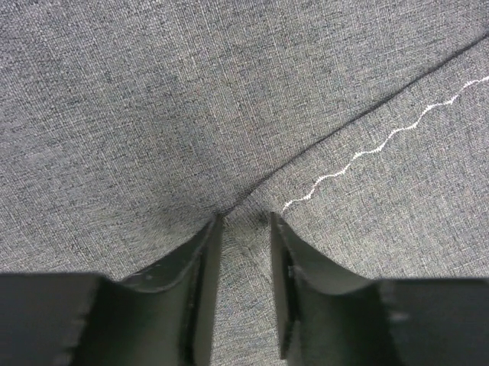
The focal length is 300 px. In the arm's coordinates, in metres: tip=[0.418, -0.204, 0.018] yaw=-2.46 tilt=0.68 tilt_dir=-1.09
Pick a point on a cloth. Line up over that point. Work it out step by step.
Cloth: pixel (155, 116)
Spot straight below the gripper: (244, 219)
Gap right in the image ≈ -0.040 m
Gap up in the image ≈ 0.052 m
Image right, in the arm's axes = (cos(yaw), sin(yaw)) = (cos(-2.46), sin(-2.46)) = (-0.777, -0.630)
Image up, in the arm's axes = (-sin(yaw), cos(yaw)) = (0.630, -0.777)
Move = gap right * image right + gap up * image up = -0.040 * (-0.777, -0.630) + 0.052 * (0.630, -0.777) = (0.064, -0.015) m
New position = tip + move = (0.418, -0.204) + (0.064, -0.015) = (0.482, -0.219) m
Distance to move = sqrt(0.064^2 + (-0.015)^2) = 0.066 m
Already lined up (within 0.02 m)? 0.066 >= 0.02, so no
